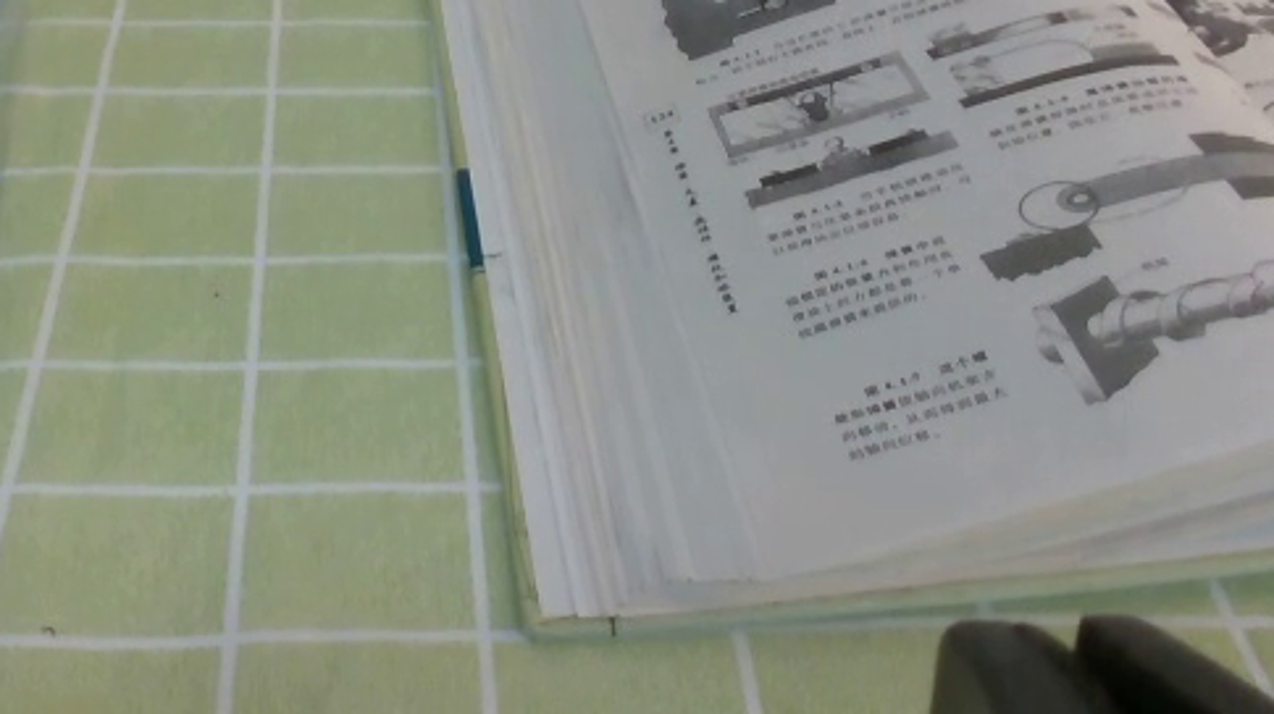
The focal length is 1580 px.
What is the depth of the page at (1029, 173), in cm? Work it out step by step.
True size ~ 14.6 cm
Opposite edges: (671, 290), (1245, 103)
Apparent size = sqrt((1245 - 671)**2 + (290 - 103)**2) = 604 px
Depth = focal length * true size / apparent size = 1580 * 14.6 / 604 = 38.2 cm
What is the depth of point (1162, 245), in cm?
35.4
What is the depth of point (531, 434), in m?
0.370
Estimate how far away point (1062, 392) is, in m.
0.337
